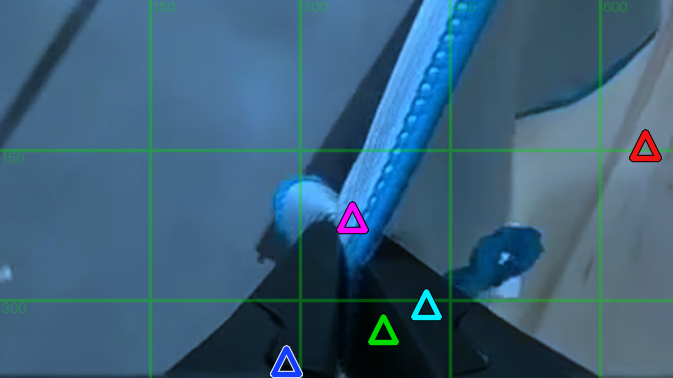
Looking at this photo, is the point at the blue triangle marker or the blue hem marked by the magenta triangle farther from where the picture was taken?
the blue hem marked by the magenta triangle
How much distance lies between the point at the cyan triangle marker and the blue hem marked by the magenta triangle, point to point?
2.4 cm
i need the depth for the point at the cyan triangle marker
7.6 cm
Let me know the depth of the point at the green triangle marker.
8.1 cm
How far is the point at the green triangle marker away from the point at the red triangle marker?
38.4 cm
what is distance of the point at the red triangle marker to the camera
40.9 cm
